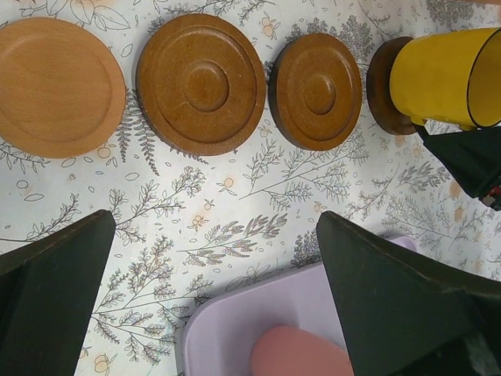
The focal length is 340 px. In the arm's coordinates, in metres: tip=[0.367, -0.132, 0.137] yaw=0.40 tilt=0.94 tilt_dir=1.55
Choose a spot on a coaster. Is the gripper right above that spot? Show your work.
Coaster: pixel (50, 84)
Where the gripper would land: (137, 192)
Gap right in the picture ~ -0.058 m
Gap up in the picture ~ 0.073 m
Picture right, in the arm's axes = (cos(yaw), sin(yaw)) = (cos(0.40), sin(0.40)) = (0.921, 0.389)
Picture up, in the arm's axes = (-sin(yaw), cos(yaw)) = (-0.389, 0.921)
Move = gap right * picture right + gap up * picture up = -0.058 * (0.921, 0.389) + 0.073 * (-0.389, 0.921) = (-0.082, 0.045) m
New position = tip + move = (0.367, -0.132) + (-0.082, 0.045) = (0.285, -0.087) m
Distance to move = sqrt((-0.082)**2 + 0.045**2) = 0.094 m
Lined up (within 0.02 m)? 0.094 >= 0.02, so no
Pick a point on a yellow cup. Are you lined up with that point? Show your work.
Yellow cup: pixel (445, 74)
Where the gripper would land: (137, 192)
Gap right in the picture ~ 0.253 m
Gap up in the picture ~ 0.103 m
Picture right, in the arm's axes = (cos(yaw), sin(yaw)) = (cos(0.40), sin(0.40)) = (0.921, 0.389)
Picture up, in the arm's axes = (-sin(yaw), cos(yaw)) = (-0.389, 0.921)
Move = gap right * picture right + gap up * picture up = 0.253 * (0.921, 0.389) + 0.103 * (-0.389, 0.921) = (0.193, 0.193) m
New position = tip + move = (0.367, -0.132) + (0.193, 0.193) = (0.560, 0.061) m
Distance to move = sqrt(0.193**2 + 0.193**2) = 0.273 m
Lined up (within 0.02 m)? 0.273 >= 0.02, so no
